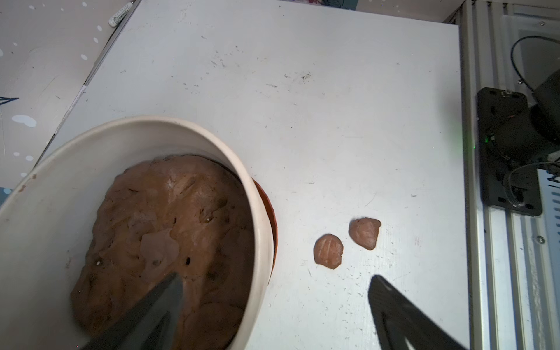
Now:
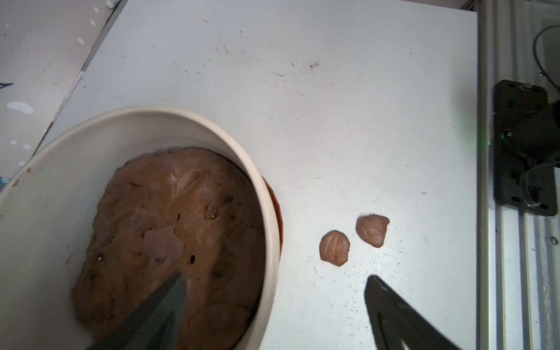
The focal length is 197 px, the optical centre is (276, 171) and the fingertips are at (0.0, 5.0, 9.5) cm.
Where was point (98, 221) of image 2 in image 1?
[97, 226]
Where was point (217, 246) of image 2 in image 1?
[211, 247]
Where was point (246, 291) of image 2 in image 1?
[240, 291]
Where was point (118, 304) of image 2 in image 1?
[115, 307]
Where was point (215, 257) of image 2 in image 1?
[209, 259]
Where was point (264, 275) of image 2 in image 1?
[253, 271]
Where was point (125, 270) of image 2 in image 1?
[123, 273]
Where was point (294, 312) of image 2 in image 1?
[290, 316]
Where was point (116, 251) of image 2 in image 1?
[114, 255]
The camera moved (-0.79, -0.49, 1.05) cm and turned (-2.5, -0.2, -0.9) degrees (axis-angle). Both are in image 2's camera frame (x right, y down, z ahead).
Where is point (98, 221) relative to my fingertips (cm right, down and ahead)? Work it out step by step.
Same point in image 1: (97, 226)
Lens distortion: small
Without the rotation = (97, 226) rotated by (2.5, 0.2, 0.9) degrees = (99, 214)
Parallax in y = 214 − 221 = -7 px, too small to triangulate
Depth by eye ≈ 19.4 cm
Right of the camera ≈ -17.6 cm
Down from the camera ≈ 4.7 cm
From the fingertips = (right, down, depth) − fingertips = (-17.6, 4.7, 19.4) − (0.0, 5.0, 9.5) = (-17.6, -0.3, 9.9) cm
Between the fingers? no
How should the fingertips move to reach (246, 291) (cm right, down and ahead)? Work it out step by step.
Same point in image 1: (240, 291)
Lens distortion: small
Without the rotation = (240, 291) rotated by (2.5, 0.2, 0.9) degrees = (240, 279)
Parallax in y = 279 − 291 = -12 px
Pixels from centre = 279 − 171 = 108 px
Depth = (focal length × move down − pixels from centre × move ahead) ÷ parallax = (197 × (-0.49) − 108 × 1.05) ÷ (-12) = (-96.53 − 113.4) ÷ (-12) = -209.93 ÷ (-12) = 17.5 cm
Right of the camera ≈ -2.6 cm
Down from the camera ≈ 10.1 cm
From the fingertips = (right, down, depth) − fingertips = (-2.6, 10.1, 17.5) − (0.0, 5.0, 9.5) = (-2.6, 5.1, 8.0) cm
Between the fingers? no
